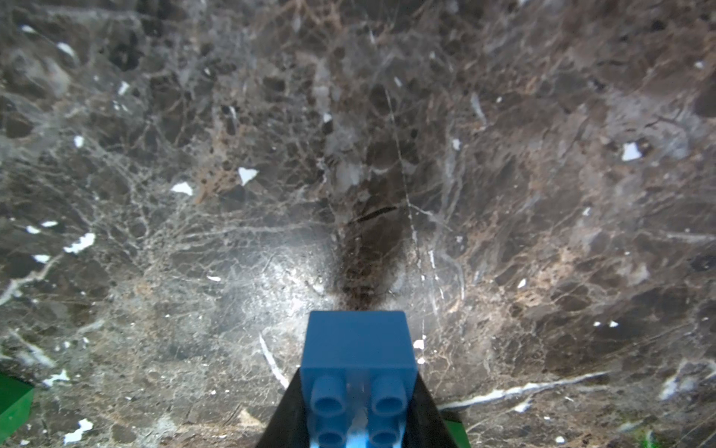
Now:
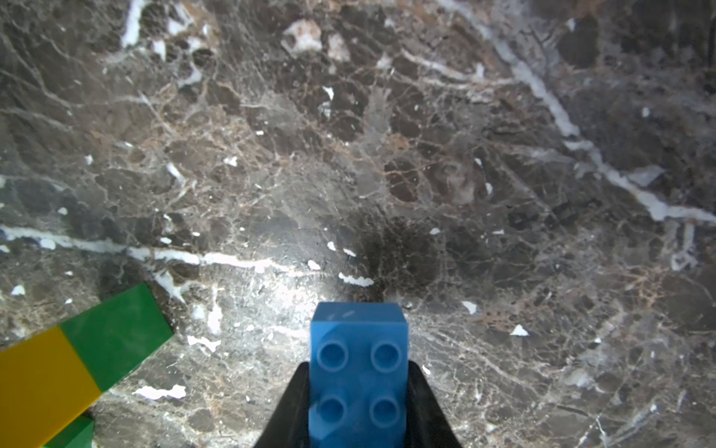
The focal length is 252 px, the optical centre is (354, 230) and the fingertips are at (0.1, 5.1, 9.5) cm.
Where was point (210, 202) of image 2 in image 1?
out of view
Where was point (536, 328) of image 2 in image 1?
[258, 157]
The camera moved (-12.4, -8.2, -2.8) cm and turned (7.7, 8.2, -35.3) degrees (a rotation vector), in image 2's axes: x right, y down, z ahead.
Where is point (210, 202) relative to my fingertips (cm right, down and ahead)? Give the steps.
In image 1: out of view, so can't triangulate
Depth ~ 12.3 cm
Right of the camera = (x - centre x) * depth / focal length = (210 - 354) * 12.3 / 252 = -7.0 cm
Down from the camera = (y - centre y) * depth / focal length = (202 - 230) * 12.3 / 252 = -1.4 cm
Offset = (right, down, depth) - fingertips = (-7.0, -1.4, 12.3) - (0.1, 5.1, 9.5) = (-7.1, -6.5, 2.8) cm
Between the fingers? no
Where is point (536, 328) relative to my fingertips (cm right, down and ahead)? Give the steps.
In image 1: (258, 157)
Lens distortion: small
With the camera's turn undone = (258, 157) rotated by (-7.7, -8.2, 35.3) degrees = (274, 135)
Shift in x = 274 - 536 = -262 px
Pixels from centre = 274 - 354 = -80 px
Depth = (focal length * move right - pixels from centre * move ahead) / shift = (252 * (-12.4) - (-80) * (-2.8)) / (-262) = (-3124.8 - 224) / (-262) = -3348.8 / (-262) = 12.8 cm
Right of the camera ~ 9.3 cm
Down from the camera ~ 4.6 cm
Offset = (right, down, depth) - fingertips = (9.3, 4.6, 12.8) - (0.1, 5.1, 9.5) = (9.2, -0.5, 3.3) cm
Between the fingers? no
